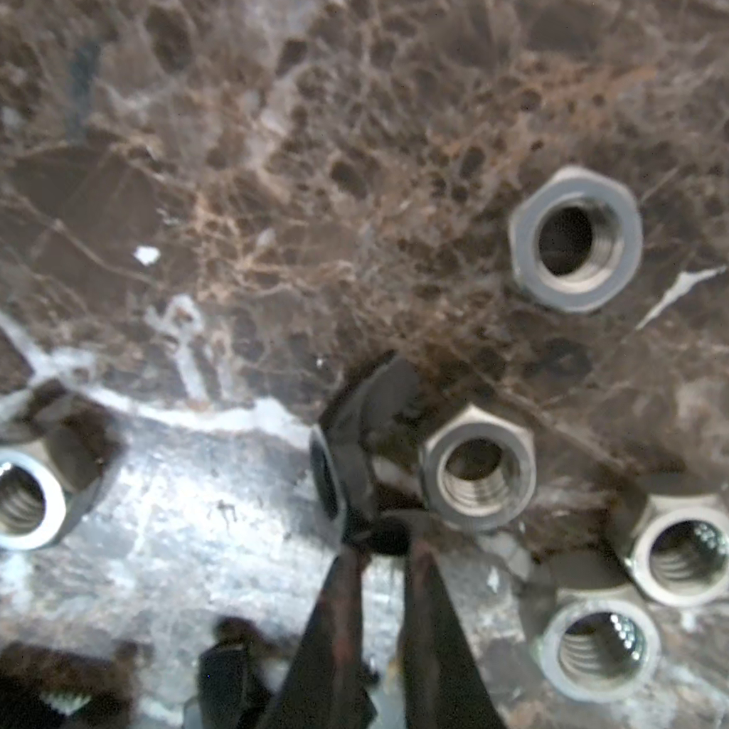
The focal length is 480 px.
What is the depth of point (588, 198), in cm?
7.9
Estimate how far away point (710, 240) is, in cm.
8.9
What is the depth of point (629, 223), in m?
0.079
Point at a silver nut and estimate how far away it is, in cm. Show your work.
Location: (575, 230)
Endpoints: (533, 193), (621, 290)
Span in pixels = sqrt((621 - 533)^2 + (290 - 193)^2) = 131 px
Actual span: about 2.2 cm
Distance = focal length * actual span / span in pixels = 480 * 2.2 / 131 = 8.1 cm
